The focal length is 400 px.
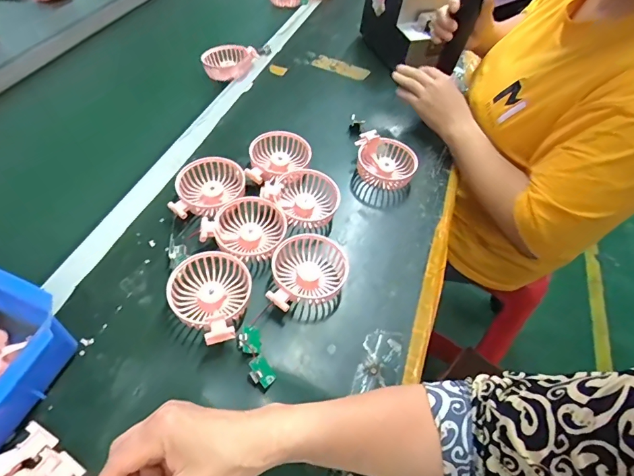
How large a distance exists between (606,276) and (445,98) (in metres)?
1.215

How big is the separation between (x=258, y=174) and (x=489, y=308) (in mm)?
919

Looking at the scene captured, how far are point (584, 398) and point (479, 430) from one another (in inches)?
3.84

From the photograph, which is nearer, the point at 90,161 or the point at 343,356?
the point at 343,356

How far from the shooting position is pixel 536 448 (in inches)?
11.92

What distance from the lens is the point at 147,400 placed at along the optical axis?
38.8 cm

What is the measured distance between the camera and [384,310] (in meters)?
0.485

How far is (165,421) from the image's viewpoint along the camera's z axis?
0.955 feet

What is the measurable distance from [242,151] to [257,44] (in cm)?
33.1

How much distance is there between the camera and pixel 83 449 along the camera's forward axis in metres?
0.354

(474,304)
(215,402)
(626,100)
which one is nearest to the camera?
(215,402)

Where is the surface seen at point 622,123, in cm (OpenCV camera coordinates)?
(34.1, -12.7, 44.9)

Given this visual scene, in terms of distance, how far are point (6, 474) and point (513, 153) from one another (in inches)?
27.15

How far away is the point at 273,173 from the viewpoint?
0.566 metres

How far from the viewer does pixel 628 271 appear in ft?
4.798

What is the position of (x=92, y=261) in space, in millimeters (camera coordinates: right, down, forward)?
(-271, 28, 485)

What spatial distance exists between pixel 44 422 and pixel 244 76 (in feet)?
2.013

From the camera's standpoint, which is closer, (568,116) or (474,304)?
(568,116)

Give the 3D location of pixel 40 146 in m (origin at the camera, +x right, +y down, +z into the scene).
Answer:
(-0.470, -0.155, 0.682)

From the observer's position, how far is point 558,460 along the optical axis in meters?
0.289

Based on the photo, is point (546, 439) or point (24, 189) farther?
point (24, 189)

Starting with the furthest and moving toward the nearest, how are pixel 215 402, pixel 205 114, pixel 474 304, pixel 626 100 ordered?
pixel 474 304 → pixel 205 114 → pixel 626 100 → pixel 215 402

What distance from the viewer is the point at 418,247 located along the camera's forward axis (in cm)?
54.5
